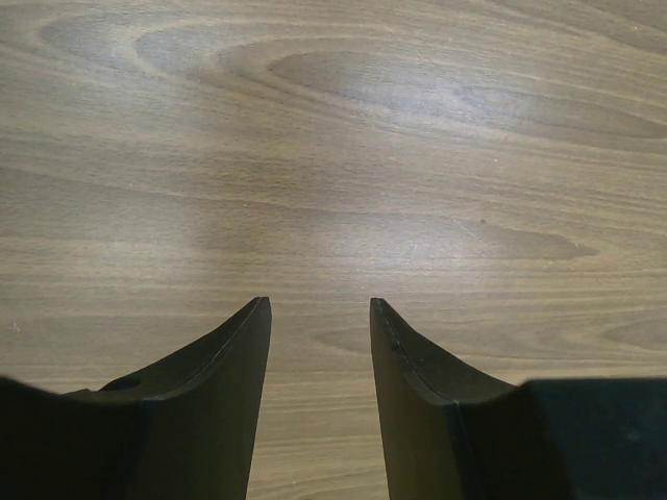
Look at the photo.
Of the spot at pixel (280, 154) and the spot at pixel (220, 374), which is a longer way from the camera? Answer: spot at pixel (280, 154)
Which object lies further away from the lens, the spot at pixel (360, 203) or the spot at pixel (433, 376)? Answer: spot at pixel (360, 203)
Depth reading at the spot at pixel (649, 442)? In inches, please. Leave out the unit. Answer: 1.2
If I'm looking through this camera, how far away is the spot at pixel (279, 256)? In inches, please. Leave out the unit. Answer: 8.8
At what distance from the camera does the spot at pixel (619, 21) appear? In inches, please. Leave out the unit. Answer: 8.5
